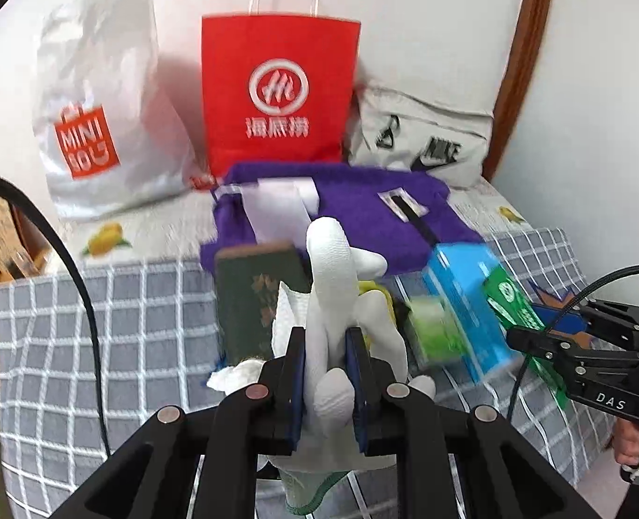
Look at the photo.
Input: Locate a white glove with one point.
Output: (332, 312)
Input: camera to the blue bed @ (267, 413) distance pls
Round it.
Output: Blue bed not found
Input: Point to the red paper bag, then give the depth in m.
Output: (277, 87), 0.36 meters
